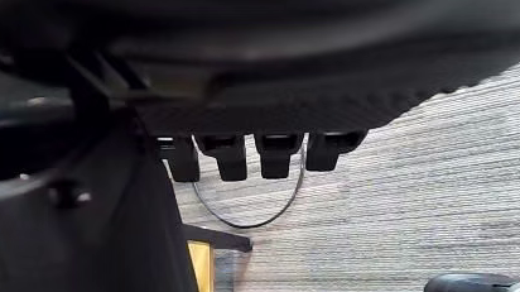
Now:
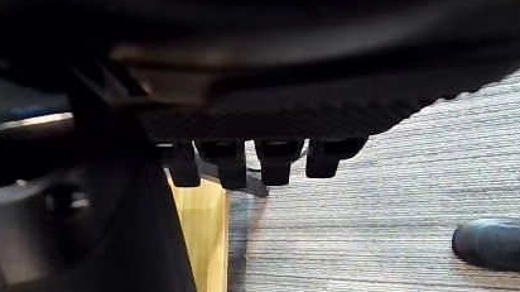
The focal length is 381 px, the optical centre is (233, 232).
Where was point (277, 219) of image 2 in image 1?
[261, 272]
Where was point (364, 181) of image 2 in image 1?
[339, 237]
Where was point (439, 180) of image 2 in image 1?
[408, 236]
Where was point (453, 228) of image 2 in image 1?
[424, 282]
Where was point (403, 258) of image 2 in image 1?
out of view
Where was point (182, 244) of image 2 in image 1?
on the gripper
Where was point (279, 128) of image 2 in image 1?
on the gripper
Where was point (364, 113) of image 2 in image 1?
on the gripper
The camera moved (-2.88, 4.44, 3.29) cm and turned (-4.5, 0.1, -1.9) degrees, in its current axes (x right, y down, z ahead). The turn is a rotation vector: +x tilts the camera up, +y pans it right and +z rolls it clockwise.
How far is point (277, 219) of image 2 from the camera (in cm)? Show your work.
Same point in image 1: (261, 272)
Lens distortion: small
Corrected for the turn = (261, 272) rotated by (4.5, -0.1, 1.9) degrees = (259, 243)
Disparity in y = 243 - 219 = 24 px
Pixels from centre = 243 - 232 = 11 px
Depth = (focal length * move down - pixels from centre * move ahead) / disparity = (381 * 4.44 - 11 * 3.29) / 24 = (1691.64 - 36.19) / 24 = 1655.45 / 24 = 69.0 cm
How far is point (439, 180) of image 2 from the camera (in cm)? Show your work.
Same point in image 1: (408, 236)
Lens distortion: small
Corrected for the turn = (408, 236) rotated by (4.5, -0.1, 1.9) degrees = (408, 212)
Disparity in y = 212 - 180 = 32 px
Pixels from centre = 212 - 232 = -20 px
Depth = (focal length * move down - pixels from centre * move ahead) / disparity = (381 * 4.44 - (-20) * 3.29) / 32 = (1691.64 - (-65.8)) / 32 = 1757.44 / 32 = 54.9 cm
